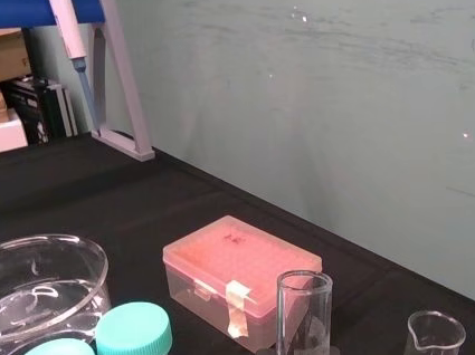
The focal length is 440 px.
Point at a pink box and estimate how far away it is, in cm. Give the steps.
Pixel: (224, 269)
Endpoints: (203, 319), (260, 230)
Span in the image = √((260 - 203)² + (319 - 230)²) = 106 px
Real span ≈ 9.4 cm
Depth = focal length × real span / span in the image = 440 × 9.4 / 106 = 39.0 cm
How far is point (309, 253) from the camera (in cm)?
38.1
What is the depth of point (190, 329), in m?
0.376
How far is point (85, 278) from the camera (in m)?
0.274
